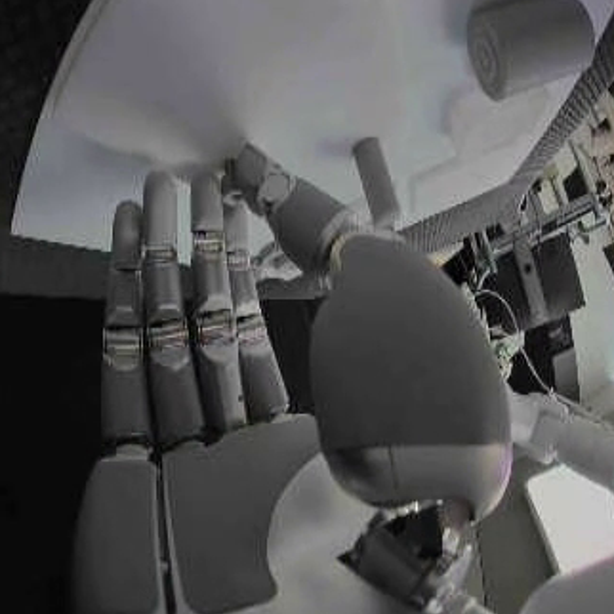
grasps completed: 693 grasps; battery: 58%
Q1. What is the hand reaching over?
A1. A pale, smooth tabletop.

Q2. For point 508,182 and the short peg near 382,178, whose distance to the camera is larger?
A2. point 508,182

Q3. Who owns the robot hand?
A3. Can't tell from the photo.

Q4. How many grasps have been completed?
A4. 693 grasps.

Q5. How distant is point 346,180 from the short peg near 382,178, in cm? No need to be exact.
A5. 5

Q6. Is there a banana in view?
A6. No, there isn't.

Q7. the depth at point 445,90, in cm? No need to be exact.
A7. 11

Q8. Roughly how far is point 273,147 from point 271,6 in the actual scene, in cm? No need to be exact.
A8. 6

